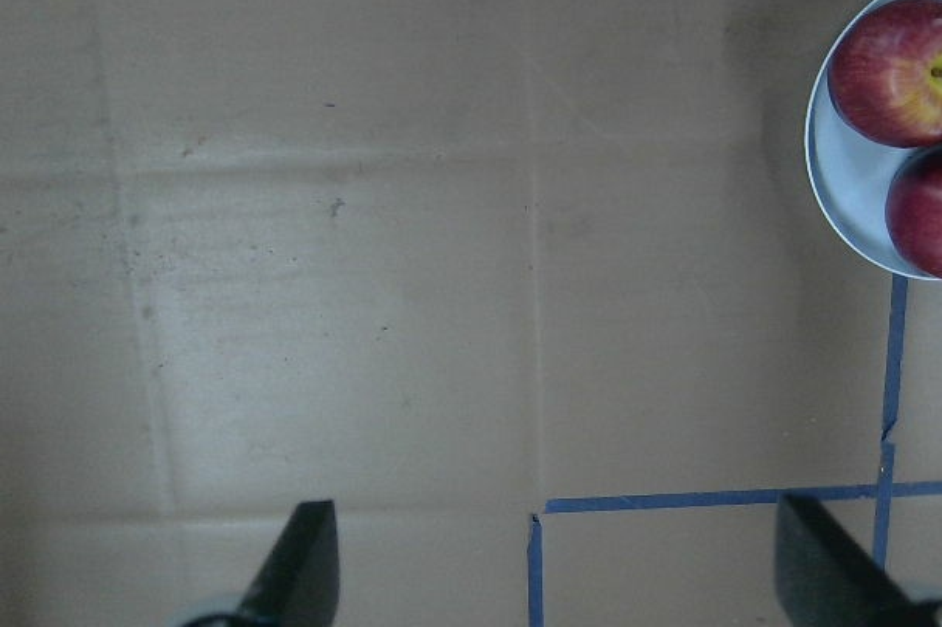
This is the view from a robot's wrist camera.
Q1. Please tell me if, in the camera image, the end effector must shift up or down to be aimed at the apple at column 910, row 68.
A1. up

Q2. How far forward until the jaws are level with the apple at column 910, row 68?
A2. 21.9 centimeters

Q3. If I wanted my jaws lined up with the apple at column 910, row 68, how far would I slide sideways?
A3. 19.4 centimeters to the right

